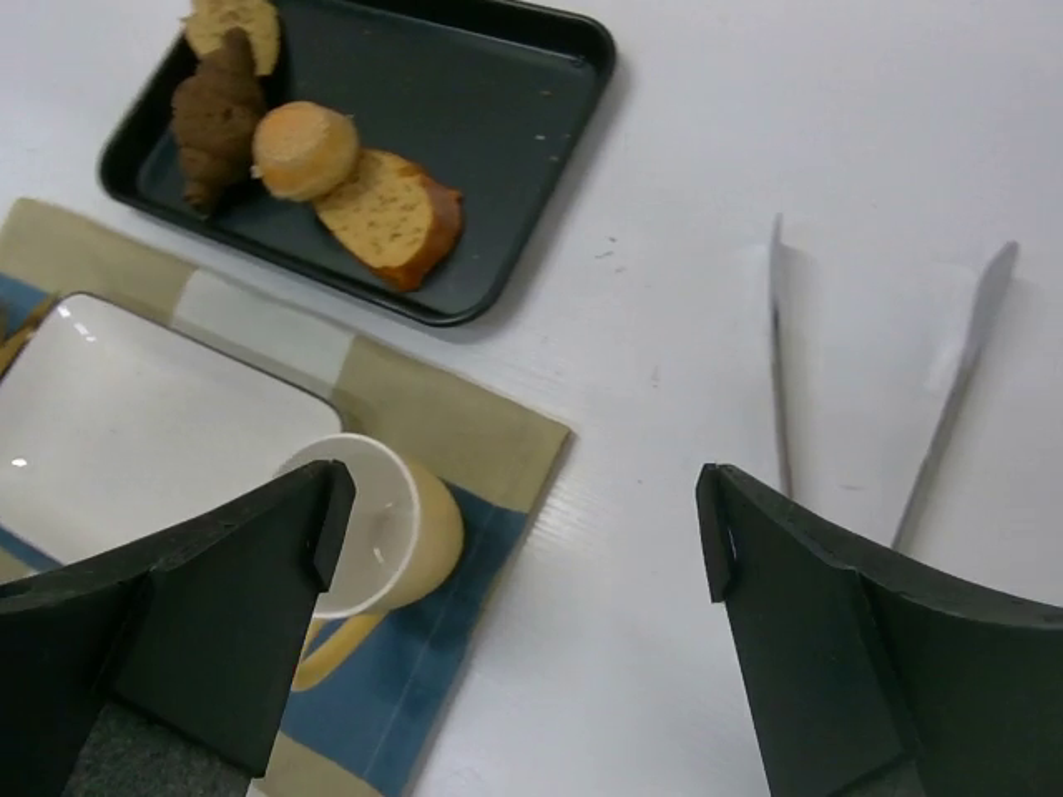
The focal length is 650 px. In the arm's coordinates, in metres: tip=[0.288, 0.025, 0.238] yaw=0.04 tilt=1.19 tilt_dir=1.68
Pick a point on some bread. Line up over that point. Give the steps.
Bread: pixel (396, 220)
Where the gripper would land: (608, 553)
Gap right in the image ≈ -0.129 m
Gap up in the image ≈ 0.207 m
Image right, in the arm's axes = (cos(yaw), sin(yaw)) = (cos(0.04), sin(0.04)) = (0.999, 0.040)
Image up, in the arm's axes = (-sin(yaw), cos(yaw)) = (-0.040, 0.999)
Move = gap right * image right + gap up * image up = -0.129 * (0.999, 0.040) + 0.207 * (-0.040, 0.999) = (-0.137, 0.202) m
Target = tip + move = (0.288, 0.025) + (-0.137, 0.202) = (0.151, 0.227) m
Length of the move = sqrt((-0.137)^2 + 0.202^2) = 0.244 m
Already lined up (within 0.02 m)? 0.244 >= 0.02, so no
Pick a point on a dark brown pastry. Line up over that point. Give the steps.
Dark brown pastry: pixel (220, 107)
Where the gripper would land: (608, 553)
Gap right in the image ≈ -0.250 m
Gap up in the image ≈ 0.290 m
Image right, in the arm's axes = (cos(yaw), sin(yaw)) = (cos(0.04), sin(0.04)) = (0.999, 0.040)
Image up, in the arm's axes = (-sin(yaw), cos(yaw)) = (-0.040, 0.999)
Move = gap right * image right + gap up * image up = -0.250 * (0.999, 0.040) + 0.290 * (-0.040, 0.999) = (-0.261, 0.280) m
Target = tip + move = (0.288, 0.025) + (-0.261, 0.280) = (0.027, 0.305) m
Length of the move = sqrt((-0.261)^2 + 0.280^2) = 0.383 m
Already lined up (within 0.02 m)? 0.383 >= 0.02, so no
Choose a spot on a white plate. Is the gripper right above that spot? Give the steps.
White plate: pixel (135, 430)
Where the gripper would land: (608, 553)
Gap right in the image ≈ -0.305 m
Gap up in the image ≈ 0.078 m
Image right, in the arm's axes = (cos(yaw), sin(yaw)) = (cos(0.04), sin(0.04)) = (0.999, 0.040)
Image up, in the arm's axes = (-sin(yaw), cos(yaw)) = (-0.040, 0.999)
Move = gap right * image right + gap up * image up = -0.305 * (0.999, 0.040) + 0.078 * (-0.040, 0.999) = (-0.308, 0.066) m
Target = tip + move = (0.288, 0.025) + (-0.308, 0.066) = (-0.020, 0.091) m
Length of the move = sqrt((-0.308)^2 + 0.066^2) = 0.315 m
Lined up (within 0.02 m)? 0.315 >= 0.02, so no
